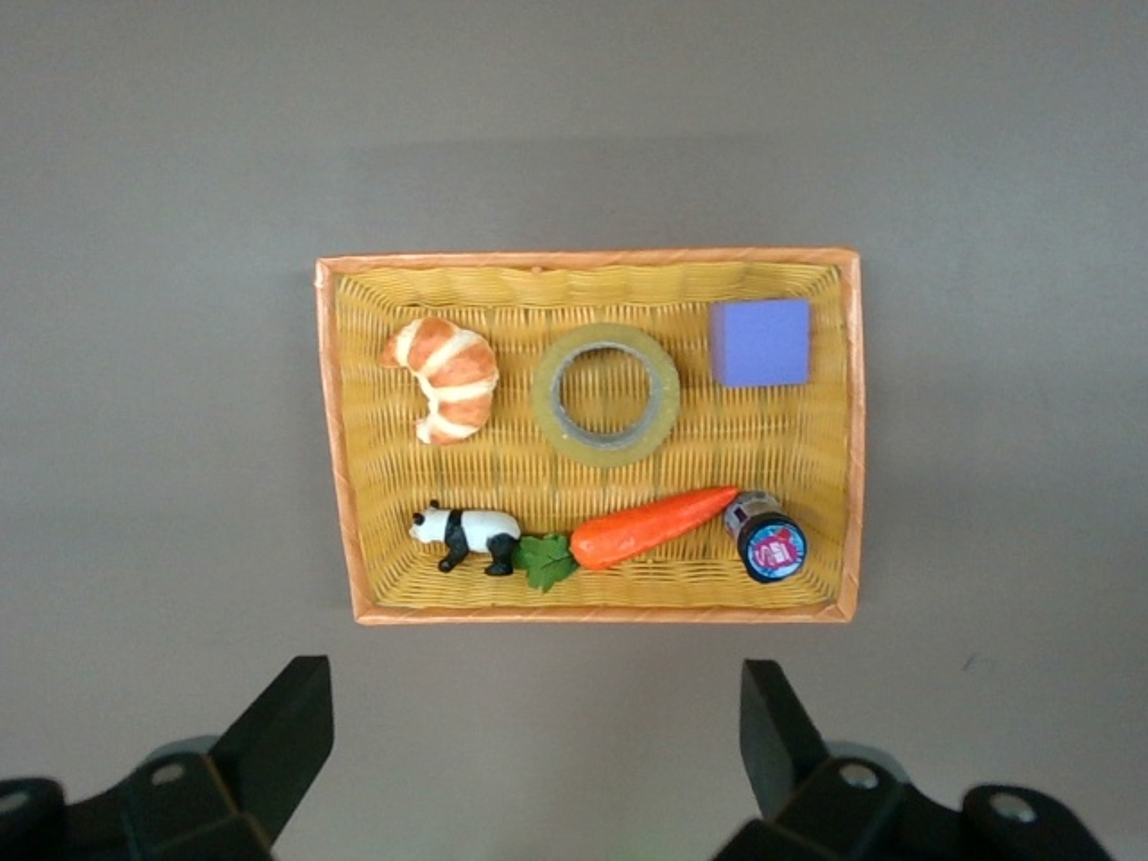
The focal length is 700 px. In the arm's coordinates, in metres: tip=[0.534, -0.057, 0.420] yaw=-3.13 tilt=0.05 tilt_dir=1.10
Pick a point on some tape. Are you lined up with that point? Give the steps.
Tape: pixel (596, 449)
Where the gripper would land: (578, 454)
Gap right in the image ~ 0.014 m
Gap up in the image ~ 0.004 m
Image right, in the arm's axes = (cos(yaw), sin(yaw)) = (cos(-3.13), sin(-3.13)) = (-1.000, -0.012)
Image up, in the arm's axes = (-sin(yaw), cos(yaw)) = (0.012, -1.000)
Move = gap right * image right + gap up * image up = 0.014 * (-1.000, -0.012) + 0.004 * (0.012, -1.000) = (-0.014, -0.004) m
New position = tip + move = (0.534, -0.057) + (-0.014, -0.004) = (0.520, -0.061) m
Length of the move = sqrt((-0.014)**2 + (-0.004)**2) = 0.015 m
Lined up (within 0.02 m)? 0.015 < 0.02, so yes
